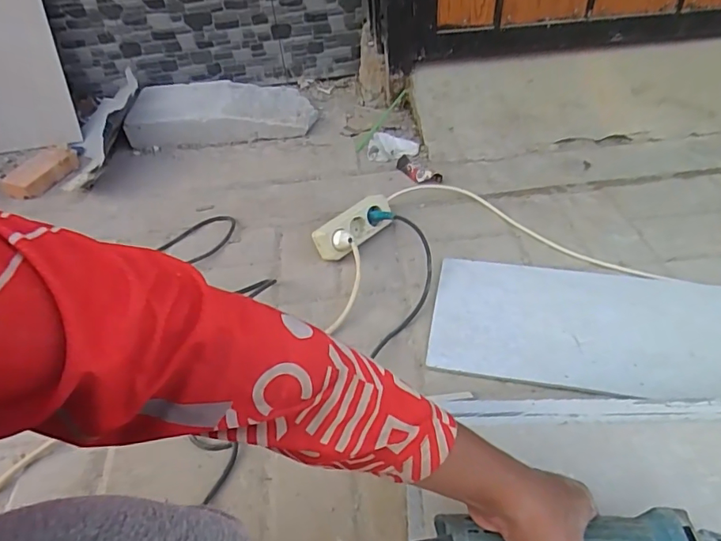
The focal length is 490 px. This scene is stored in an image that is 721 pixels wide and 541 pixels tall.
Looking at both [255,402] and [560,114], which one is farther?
[560,114]

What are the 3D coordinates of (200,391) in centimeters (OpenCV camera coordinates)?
(-10.1, 7.6, 30.9)

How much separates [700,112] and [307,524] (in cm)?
123.9

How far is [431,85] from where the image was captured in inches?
48.45

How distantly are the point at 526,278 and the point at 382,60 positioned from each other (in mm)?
751

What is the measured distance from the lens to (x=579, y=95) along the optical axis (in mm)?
1195

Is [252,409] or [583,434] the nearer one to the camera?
[252,409]

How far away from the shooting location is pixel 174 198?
1.098m

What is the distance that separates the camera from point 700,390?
24.96 inches

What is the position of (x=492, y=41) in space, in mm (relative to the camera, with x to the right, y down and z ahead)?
(328, -567, 1216)

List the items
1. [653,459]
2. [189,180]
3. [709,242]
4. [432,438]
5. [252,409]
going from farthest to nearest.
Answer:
1. [189,180]
2. [709,242]
3. [653,459]
4. [432,438]
5. [252,409]

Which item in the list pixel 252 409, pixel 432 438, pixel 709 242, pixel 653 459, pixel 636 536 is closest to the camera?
pixel 252 409

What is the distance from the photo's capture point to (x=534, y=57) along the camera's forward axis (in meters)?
1.243

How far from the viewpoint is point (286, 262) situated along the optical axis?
888 mm

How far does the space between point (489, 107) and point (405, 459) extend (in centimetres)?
102.6

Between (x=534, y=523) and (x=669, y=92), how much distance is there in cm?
121.4

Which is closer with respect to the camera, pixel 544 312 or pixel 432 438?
pixel 432 438

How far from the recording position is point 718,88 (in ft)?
3.823

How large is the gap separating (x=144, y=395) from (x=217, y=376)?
42 millimetres

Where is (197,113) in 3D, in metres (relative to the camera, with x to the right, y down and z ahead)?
(-0.411, -0.395, 1.235)

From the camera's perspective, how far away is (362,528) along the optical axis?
1.805 ft

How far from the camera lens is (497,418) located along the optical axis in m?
0.550

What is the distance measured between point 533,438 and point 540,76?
3.294ft
